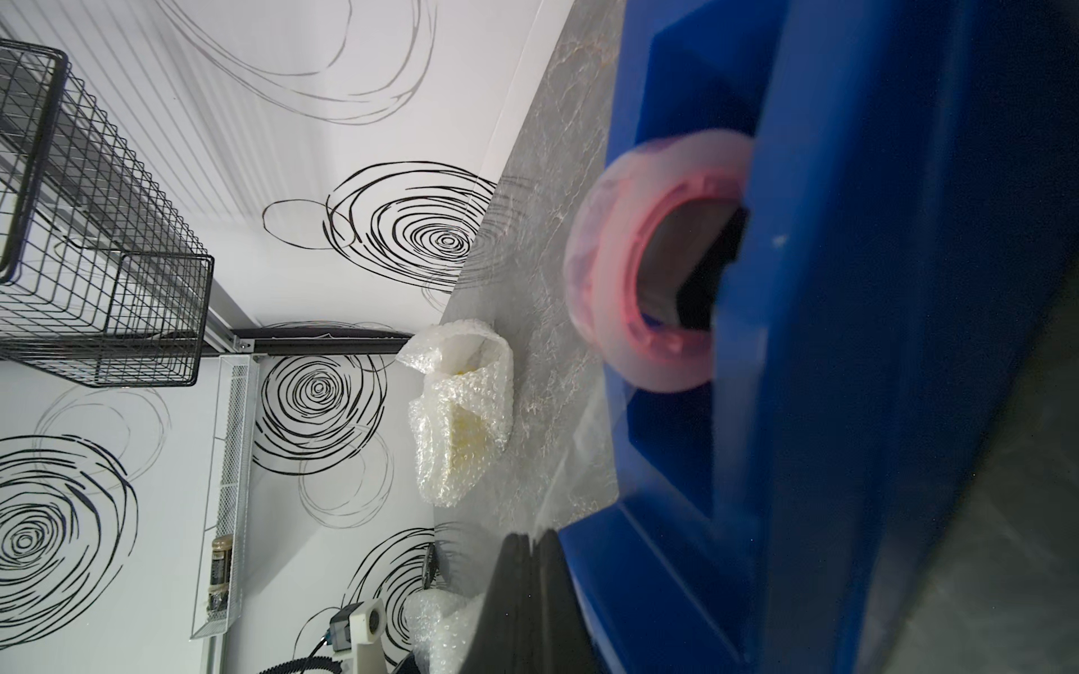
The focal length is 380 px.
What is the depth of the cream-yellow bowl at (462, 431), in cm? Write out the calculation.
Real span ≈ 14.5 cm
Edge pixels: (450, 323), (475, 484)
Apparent span = sqrt((475 - 450)^2 + (484 - 323)^2) = 163 px
Distance from the camera = focal length * real span / apparent span = 380 * 14.5 / 163 = 33.8 cm
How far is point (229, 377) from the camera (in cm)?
76.2
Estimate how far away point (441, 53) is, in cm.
31.7
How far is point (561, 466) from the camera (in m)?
0.257
